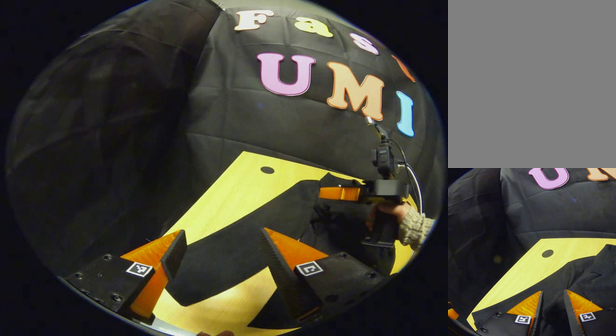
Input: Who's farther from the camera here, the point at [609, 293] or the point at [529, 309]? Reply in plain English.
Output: I'd go with the point at [609, 293].
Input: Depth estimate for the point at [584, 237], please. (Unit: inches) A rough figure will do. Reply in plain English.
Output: It's roughly 20 inches from the lens.
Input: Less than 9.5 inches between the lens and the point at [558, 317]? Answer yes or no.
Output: Yes
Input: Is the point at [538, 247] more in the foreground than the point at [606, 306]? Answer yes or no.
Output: No
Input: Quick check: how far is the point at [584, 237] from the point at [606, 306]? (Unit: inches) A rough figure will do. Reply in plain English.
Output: My estimate is 19 inches.
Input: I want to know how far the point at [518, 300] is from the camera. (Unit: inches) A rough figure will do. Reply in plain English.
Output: Around 8 inches.
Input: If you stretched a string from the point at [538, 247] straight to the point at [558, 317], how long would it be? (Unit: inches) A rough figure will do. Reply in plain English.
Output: Looks like 14 inches.
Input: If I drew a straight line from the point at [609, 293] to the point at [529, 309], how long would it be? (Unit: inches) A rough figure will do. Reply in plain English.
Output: The distance is about 7 inches.
